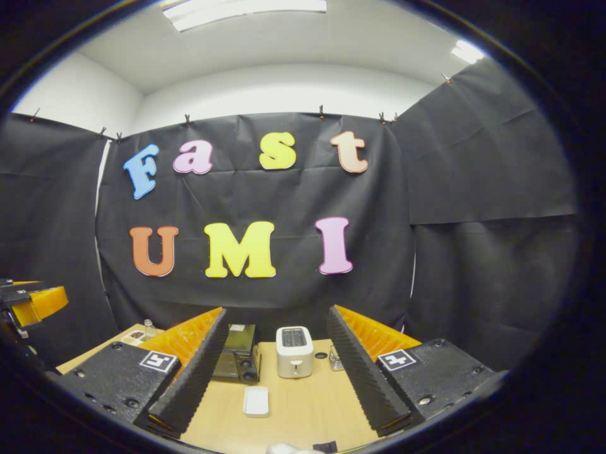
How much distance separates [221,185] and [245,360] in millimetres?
882

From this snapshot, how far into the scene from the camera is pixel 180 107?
1006 millimetres

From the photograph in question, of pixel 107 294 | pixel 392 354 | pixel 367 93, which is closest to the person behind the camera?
pixel 392 354

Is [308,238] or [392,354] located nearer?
[392,354]

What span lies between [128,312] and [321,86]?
2.170 m

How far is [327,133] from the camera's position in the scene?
3.507ft

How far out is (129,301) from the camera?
2.563 ft

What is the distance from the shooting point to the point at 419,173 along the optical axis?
0.914 m

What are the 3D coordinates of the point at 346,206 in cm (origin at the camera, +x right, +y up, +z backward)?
(21.5, 11.4, -98.3)

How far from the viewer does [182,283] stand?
2.826 feet

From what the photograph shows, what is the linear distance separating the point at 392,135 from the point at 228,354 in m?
1.485

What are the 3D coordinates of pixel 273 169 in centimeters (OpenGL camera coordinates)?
(-14.4, 33.3, -98.5)

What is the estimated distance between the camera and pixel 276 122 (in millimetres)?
1029

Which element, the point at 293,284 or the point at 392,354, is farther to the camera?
the point at 293,284

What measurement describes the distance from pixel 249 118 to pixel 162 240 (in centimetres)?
91.8

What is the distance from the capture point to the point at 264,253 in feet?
3.066

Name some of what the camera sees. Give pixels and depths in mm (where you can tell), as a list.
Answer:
- small glass jar (334,359)
- oven (241,353): 457 mm
- small white rectangular dish (256,401)
- white toaster (295,350): 527 mm
- tray (136,337): 583 mm

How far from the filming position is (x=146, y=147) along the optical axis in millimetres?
861
